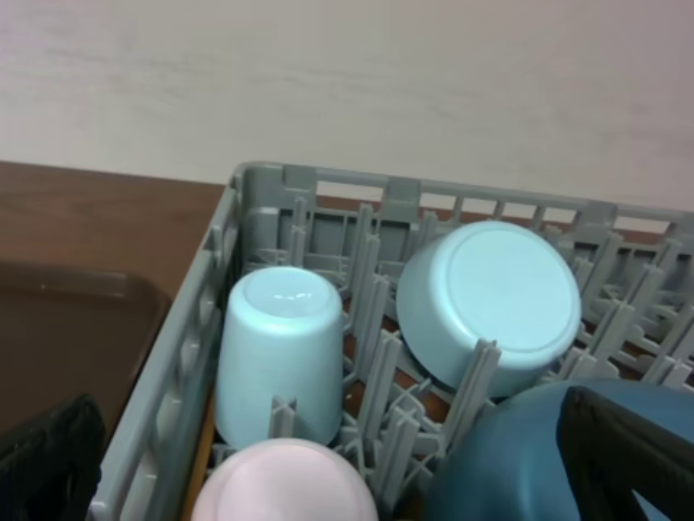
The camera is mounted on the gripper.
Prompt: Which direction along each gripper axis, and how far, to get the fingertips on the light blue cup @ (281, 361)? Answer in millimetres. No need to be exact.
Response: 19 millimetres left, 64 millimetres down, 108 millimetres forward

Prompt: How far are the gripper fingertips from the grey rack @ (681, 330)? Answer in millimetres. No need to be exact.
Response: Roughly 421 millimetres

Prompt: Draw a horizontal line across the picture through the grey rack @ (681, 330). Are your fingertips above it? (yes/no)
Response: No

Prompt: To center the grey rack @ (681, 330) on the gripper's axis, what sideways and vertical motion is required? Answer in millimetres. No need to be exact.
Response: 300 millimetres right, 144 millimetres down

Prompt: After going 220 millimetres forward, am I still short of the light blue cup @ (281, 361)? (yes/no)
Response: No

